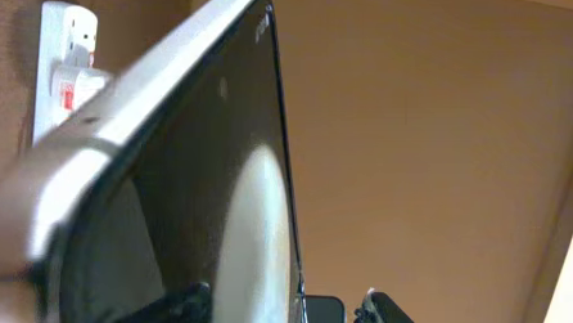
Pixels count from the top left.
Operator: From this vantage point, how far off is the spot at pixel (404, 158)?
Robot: approximately 78.0 cm
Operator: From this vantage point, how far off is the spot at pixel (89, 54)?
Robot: approximately 44.9 cm
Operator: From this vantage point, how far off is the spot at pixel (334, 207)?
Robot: approximately 81.4 cm
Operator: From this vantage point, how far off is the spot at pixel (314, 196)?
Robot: approximately 81.5 cm
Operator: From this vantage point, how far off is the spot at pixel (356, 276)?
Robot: approximately 83.7 cm
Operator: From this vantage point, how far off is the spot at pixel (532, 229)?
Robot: approximately 77.6 cm
